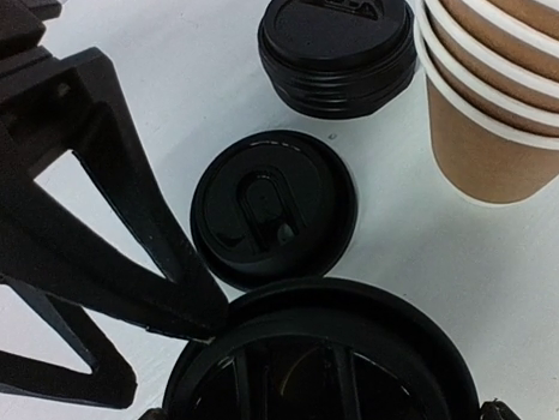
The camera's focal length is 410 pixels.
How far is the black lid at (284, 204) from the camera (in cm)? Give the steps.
True span ≈ 8.3 cm
Edge pixels: (191, 222), (354, 192)
Span in pixels = sqrt((354 - 191)^2 + (222 - 192)^2) = 166 px
Depth = focal length * true span / span in pixels = 410 * 8.3 / 166 = 20.5 cm
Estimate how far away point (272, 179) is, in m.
0.202
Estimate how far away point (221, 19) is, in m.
0.270
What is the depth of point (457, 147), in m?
0.154
